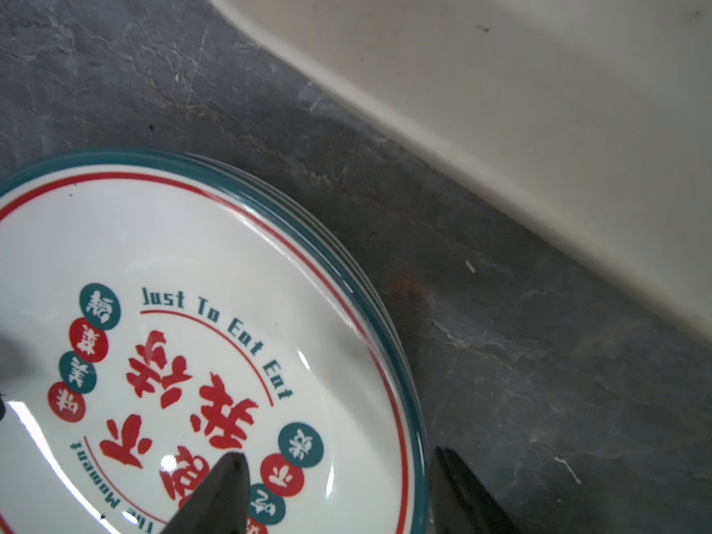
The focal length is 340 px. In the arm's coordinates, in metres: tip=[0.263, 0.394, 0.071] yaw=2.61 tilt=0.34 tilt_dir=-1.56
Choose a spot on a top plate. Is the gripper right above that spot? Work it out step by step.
Top plate: at (172, 329)
Where the gripper would land: (348, 406)
Error right in the picture ≈ -0.069 m
Error up in the picture ≈ 0.022 m
Picture right, in the arm's axes = (cos(yaw), sin(yaw)) = (cos(2.61), sin(2.61)) = (-0.862, 0.507)
Picture up, in the arm's axes = (-sin(yaw), cos(yaw)) = (-0.507, -0.862)
Move = error right * picture right + error up * picture up = -0.069 * (-0.862, 0.507) + 0.022 * (-0.507, -0.862) = (0.048, -0.054) m
New position = tip + move = (0.263, 0.394) + (0.048, -0.054) = (0.311, 0.340) m
Distance to move = sqrt(0.048^2 + (-0.054)^2) = 0.072 m
Lined up (within 0.02 m)? 0.072 >= 0.02, so no
